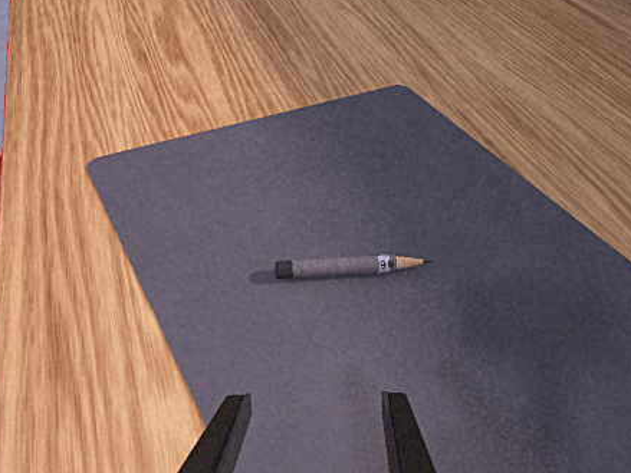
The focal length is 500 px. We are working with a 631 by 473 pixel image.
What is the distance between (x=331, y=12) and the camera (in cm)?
66.4

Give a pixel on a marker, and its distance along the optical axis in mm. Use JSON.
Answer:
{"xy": [344, 266], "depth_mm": 336}

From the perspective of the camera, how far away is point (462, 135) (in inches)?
18.75

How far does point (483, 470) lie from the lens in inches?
9.97

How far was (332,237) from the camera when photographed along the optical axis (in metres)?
0.37

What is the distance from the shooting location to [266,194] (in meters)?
0.40

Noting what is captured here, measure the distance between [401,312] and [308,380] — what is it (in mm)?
78

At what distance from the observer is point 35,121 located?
45.2 centimetres

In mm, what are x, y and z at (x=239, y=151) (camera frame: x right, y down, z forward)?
(-64, -72, 437)

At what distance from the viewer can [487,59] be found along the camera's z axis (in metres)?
0.60

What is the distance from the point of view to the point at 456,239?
37.5 cm

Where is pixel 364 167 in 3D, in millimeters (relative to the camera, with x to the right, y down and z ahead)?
(43, -59, 432)
